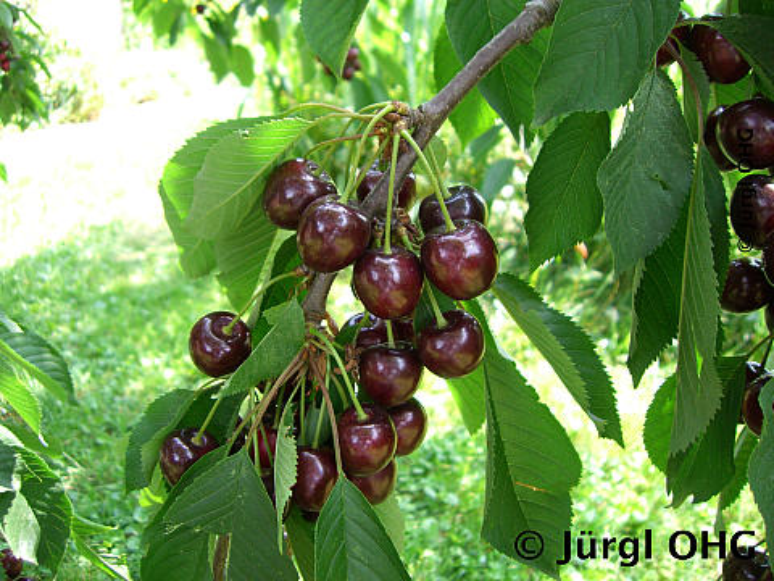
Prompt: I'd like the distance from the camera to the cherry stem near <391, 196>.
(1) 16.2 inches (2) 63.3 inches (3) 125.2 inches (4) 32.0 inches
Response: 1

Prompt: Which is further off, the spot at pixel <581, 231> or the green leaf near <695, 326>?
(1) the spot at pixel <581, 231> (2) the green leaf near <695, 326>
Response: 1

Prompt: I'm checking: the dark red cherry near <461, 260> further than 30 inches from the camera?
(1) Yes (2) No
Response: 2

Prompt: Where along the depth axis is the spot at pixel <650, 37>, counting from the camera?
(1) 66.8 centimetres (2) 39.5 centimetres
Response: 2

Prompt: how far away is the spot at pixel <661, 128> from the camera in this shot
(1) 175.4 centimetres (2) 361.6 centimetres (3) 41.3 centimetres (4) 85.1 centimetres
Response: 3

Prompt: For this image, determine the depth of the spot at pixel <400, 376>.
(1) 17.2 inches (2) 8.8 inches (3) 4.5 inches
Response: 1

